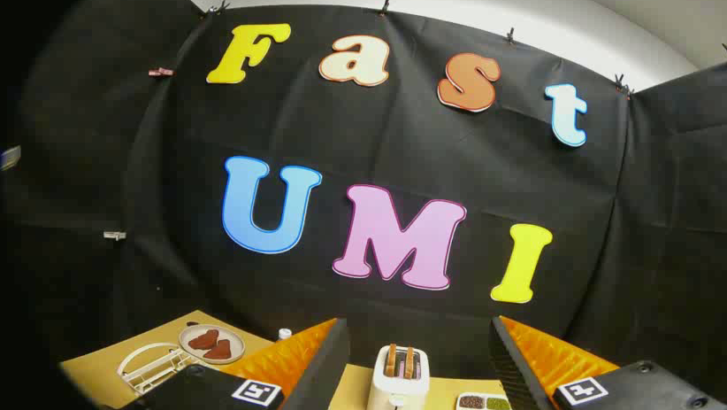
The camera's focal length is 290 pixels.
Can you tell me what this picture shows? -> It shows a gripper's two orange and black jaws over a tabletop with a toaster and a plate, in front of a black cloth backdrop with colourful letters on it.
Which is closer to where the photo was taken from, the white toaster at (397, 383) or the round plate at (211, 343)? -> The white toaster.
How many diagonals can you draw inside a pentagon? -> A pentagon has five diagonals.
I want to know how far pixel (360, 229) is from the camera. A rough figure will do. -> 819 millimeters.
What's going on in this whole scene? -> A black cloth hangs behind a tan tabletop, with big colourful letters spelling "Fast UMI" across it. On the table are a white toaster holding two brown slices, a plate with dark brown pieces of food, a white rack-like item and a small white dish with sections. The two jaws of a gripper reach in from the bottom of the view.
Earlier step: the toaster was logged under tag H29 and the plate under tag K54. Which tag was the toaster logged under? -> Tag H29
